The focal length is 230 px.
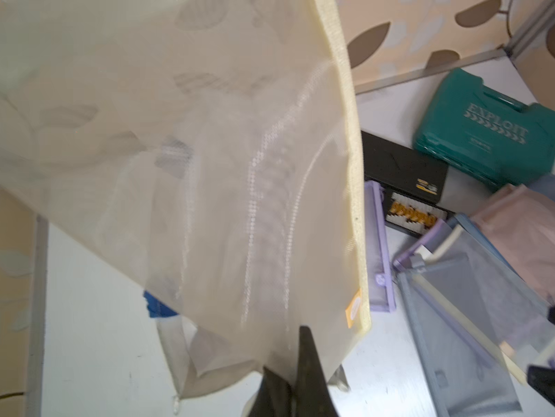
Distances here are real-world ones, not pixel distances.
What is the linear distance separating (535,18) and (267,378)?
0.832 metres

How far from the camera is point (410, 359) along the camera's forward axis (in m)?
0.376

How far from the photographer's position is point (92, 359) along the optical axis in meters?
0.444

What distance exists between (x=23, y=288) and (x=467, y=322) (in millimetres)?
809

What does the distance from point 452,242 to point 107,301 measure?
63.3cm

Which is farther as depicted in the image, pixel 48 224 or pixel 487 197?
pixel 48 224

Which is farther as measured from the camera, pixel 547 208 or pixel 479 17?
pixel 479 17

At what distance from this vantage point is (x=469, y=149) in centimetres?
40.8

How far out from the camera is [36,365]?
456 millimetres

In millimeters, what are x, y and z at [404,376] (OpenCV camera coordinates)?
(212, 261, 371)

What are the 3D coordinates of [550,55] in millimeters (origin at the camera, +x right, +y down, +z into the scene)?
(626, -328, 487)

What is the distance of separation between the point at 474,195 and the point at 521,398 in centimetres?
32.1

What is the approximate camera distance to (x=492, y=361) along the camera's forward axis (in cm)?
35.8

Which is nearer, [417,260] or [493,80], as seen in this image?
[417,260]

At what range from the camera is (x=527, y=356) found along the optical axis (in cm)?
35.2

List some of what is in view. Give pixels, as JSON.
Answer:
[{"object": "pencil pouch", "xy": [214, 162]}]

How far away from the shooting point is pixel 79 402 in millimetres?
429

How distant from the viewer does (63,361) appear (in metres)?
0.447
